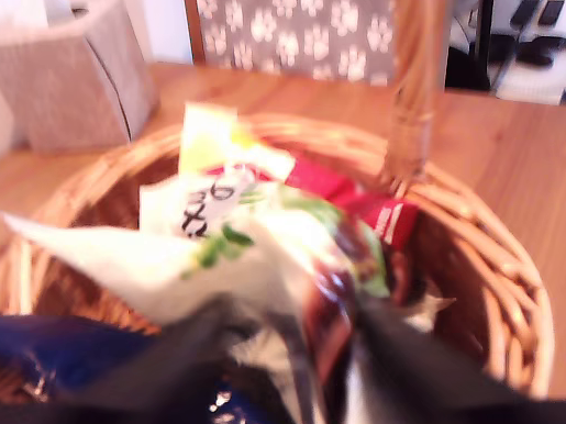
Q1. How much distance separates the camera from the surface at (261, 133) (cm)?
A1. 24.1 cm

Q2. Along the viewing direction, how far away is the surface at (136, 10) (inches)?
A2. 24.6 in

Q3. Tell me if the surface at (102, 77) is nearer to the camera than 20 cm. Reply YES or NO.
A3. NO

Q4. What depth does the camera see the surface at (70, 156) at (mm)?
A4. 505 mm

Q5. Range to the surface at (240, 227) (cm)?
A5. 12.0 cm

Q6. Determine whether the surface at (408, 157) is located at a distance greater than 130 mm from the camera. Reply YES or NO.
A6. YES

